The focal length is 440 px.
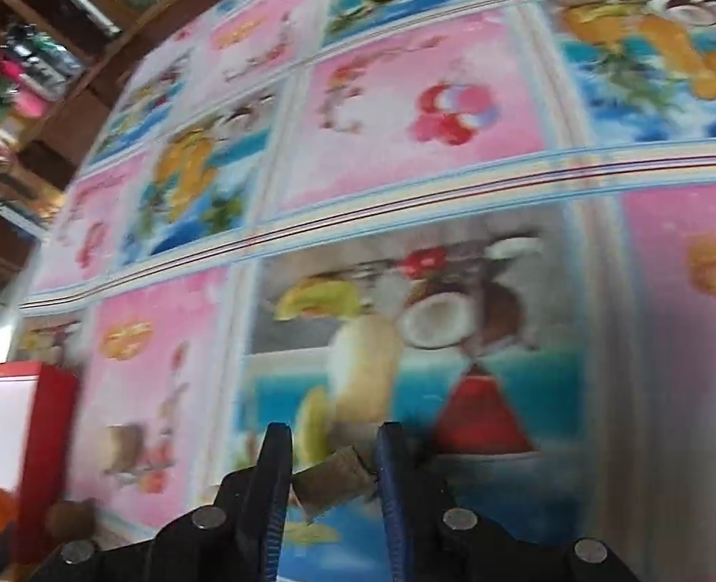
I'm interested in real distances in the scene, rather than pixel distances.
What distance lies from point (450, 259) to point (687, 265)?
8.1cm

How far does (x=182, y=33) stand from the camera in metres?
0.421

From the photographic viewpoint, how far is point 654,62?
141 millimetres

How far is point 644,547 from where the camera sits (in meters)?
0.080

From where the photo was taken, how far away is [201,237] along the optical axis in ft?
0.740

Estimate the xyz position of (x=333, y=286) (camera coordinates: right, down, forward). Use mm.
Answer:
(-9, -2, 166)

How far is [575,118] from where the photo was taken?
0.148 meters

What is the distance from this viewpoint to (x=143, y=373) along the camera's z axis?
0.660 feet

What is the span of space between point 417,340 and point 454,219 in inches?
1.84

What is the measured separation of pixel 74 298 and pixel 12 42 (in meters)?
1.703

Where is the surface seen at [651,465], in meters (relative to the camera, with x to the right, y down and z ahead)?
(0.079, 0.044, 0.090)

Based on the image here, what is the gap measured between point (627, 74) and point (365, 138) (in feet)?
0.417

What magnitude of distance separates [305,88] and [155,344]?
0.572ft

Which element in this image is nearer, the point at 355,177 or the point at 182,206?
the point at 355,177

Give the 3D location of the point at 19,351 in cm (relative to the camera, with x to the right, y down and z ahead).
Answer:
(-29.8, 4.7, 29.6)

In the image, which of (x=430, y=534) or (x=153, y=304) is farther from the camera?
(x=153, y=304)

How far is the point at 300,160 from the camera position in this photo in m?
0.214

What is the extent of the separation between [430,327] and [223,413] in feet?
0.294

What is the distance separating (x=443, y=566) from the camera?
0.066m

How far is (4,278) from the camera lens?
2948mm

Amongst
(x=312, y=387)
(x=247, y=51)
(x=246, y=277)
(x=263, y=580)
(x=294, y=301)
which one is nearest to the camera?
(x=263, y=580)

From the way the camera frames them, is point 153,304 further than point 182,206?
No

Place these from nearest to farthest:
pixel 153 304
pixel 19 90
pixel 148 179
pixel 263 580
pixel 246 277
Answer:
pixel 263 580 < pixel 246 277 < pixel 153 304 < pixel 148 179 < pixel 19 90
